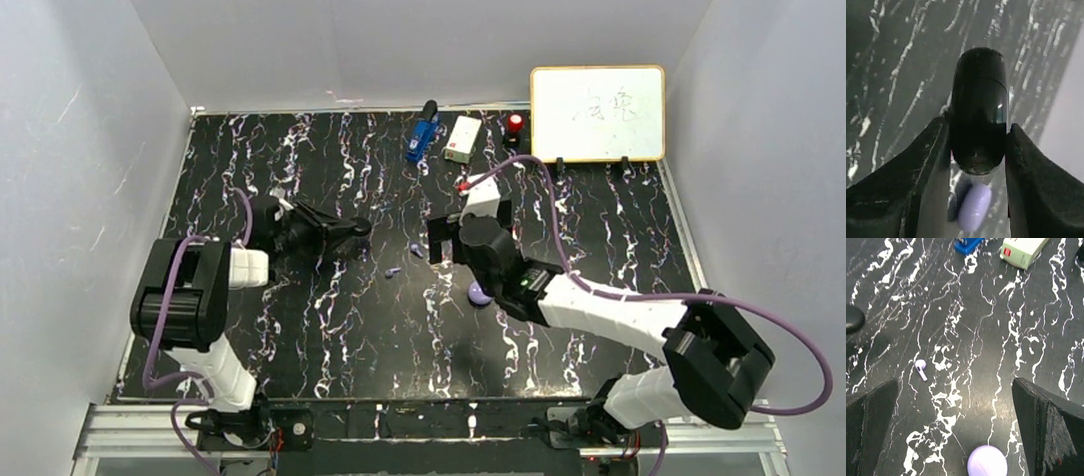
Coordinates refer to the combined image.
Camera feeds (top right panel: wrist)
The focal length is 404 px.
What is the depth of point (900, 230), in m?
0.066
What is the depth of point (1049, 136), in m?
0.840
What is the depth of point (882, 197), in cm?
7.8
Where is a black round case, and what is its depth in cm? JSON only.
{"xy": [979, 107], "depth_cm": 13.4}
